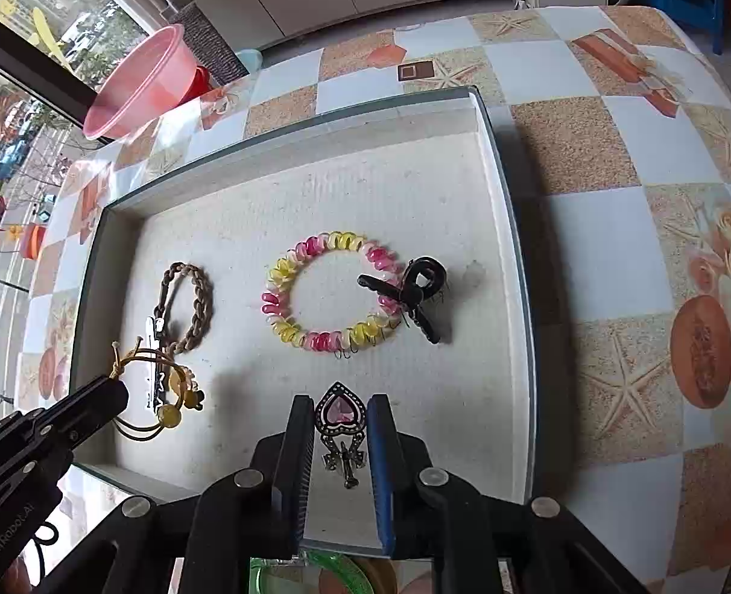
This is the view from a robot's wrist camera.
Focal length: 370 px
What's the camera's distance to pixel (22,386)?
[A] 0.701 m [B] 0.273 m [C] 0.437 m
[B]
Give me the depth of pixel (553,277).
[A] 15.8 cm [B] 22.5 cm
[A]
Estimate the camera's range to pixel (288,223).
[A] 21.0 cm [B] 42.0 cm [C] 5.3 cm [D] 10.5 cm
[A]
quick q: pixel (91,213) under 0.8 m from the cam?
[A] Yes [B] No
[A]
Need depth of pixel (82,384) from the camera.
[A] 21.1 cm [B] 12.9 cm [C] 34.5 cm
[A]
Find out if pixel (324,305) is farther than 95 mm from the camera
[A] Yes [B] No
[A]
